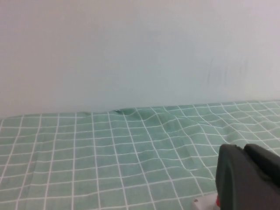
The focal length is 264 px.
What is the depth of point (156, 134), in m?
0.69
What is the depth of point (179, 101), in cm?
85.4
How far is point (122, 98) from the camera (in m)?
0.81
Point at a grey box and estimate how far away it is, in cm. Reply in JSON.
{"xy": [199, 203], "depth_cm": 39.4}
